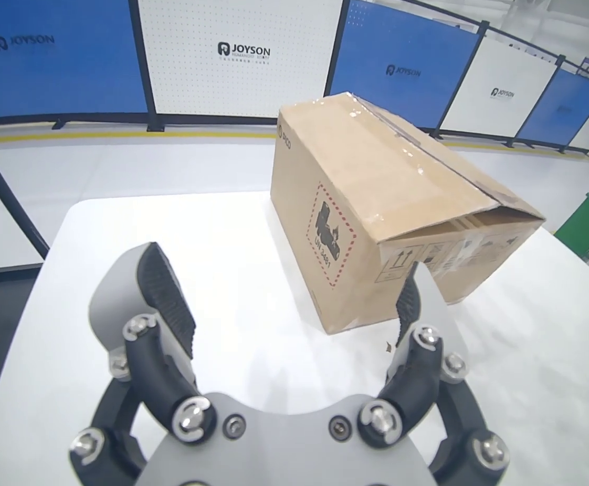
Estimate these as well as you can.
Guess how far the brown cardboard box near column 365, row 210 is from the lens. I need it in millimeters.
223 mm
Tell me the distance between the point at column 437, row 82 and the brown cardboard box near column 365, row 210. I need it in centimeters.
310.0 cm
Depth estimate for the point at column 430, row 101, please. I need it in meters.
2.644 m
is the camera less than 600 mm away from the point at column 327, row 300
yep
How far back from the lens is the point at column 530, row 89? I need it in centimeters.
283.6 cm
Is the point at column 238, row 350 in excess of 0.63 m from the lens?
nope
